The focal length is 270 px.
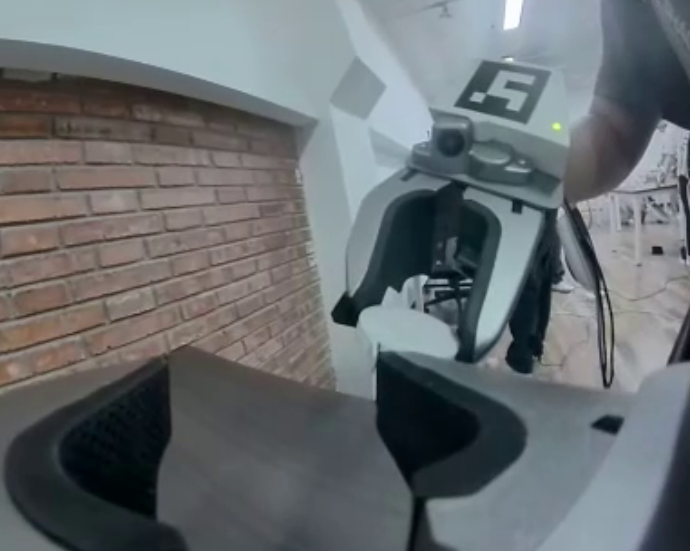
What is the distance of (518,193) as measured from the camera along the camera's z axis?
154 mm

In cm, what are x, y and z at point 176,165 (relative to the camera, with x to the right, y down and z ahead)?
(-43.8, -28.6, 58.7)

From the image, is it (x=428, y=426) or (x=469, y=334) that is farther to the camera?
(x=469, y=334)

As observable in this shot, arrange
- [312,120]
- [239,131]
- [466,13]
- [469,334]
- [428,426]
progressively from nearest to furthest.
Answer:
1. [428,426]
2. [469,334]
3. [239,131]
4. [312,120]
5. [466,13]

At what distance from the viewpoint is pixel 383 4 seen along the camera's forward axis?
205.7 cm

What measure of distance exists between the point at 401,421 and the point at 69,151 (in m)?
0.694

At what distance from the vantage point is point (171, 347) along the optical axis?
0.589 m

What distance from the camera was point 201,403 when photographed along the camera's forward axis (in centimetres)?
40.9

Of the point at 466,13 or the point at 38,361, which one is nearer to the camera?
the point at 38,361

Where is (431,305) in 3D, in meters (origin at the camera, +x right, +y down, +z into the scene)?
(0.884, 0.311, 2.852)

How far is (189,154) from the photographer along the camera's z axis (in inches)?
24.47

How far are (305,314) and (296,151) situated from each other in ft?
2.313

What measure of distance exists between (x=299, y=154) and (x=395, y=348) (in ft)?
3.750

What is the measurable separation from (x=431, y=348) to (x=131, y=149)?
0.714m

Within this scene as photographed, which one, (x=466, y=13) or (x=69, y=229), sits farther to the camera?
(x=466, y=13)

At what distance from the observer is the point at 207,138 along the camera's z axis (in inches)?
26.51

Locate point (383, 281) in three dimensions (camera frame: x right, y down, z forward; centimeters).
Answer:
(2.2, 0.4, 16.4)

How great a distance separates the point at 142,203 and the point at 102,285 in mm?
216

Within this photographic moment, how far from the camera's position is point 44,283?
1.067ft

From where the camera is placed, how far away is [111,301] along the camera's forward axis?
1.490ft

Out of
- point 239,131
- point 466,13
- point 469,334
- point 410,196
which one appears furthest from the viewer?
point 466,13

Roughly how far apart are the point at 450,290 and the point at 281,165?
2.318m

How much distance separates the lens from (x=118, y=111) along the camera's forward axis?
1.386 feet
